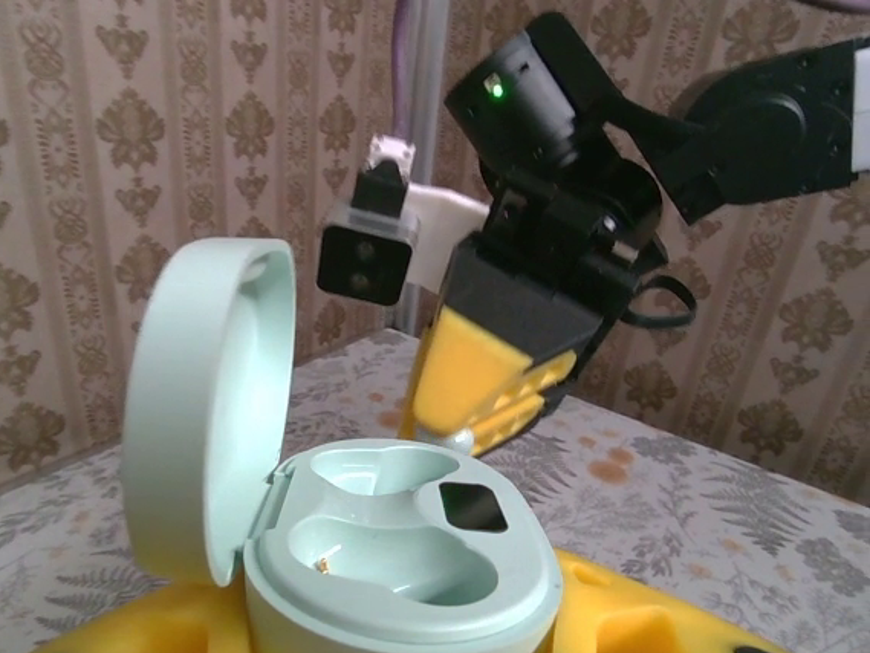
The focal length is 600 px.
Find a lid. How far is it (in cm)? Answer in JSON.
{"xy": [214, 355], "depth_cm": 5.4}
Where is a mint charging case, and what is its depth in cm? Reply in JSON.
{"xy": [401, 566], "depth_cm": 7.5}
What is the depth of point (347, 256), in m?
0.263
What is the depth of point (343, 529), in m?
0.077
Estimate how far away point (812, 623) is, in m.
0.463
